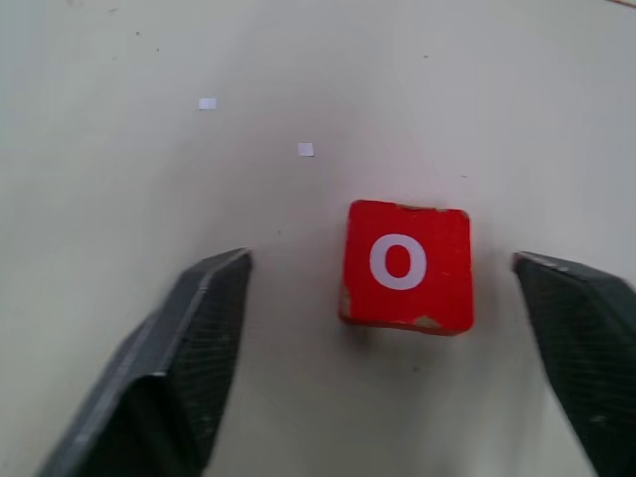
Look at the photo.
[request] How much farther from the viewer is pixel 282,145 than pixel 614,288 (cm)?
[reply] 4.9
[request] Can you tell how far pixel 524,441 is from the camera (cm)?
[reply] 8.9
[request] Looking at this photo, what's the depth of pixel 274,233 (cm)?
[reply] 10.7
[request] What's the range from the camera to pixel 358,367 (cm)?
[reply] 9.5
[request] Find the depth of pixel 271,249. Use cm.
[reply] 10.5
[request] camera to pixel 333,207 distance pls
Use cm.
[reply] 11.1
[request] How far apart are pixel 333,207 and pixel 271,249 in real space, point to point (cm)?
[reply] 2.1
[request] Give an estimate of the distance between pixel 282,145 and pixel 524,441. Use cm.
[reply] 9.8
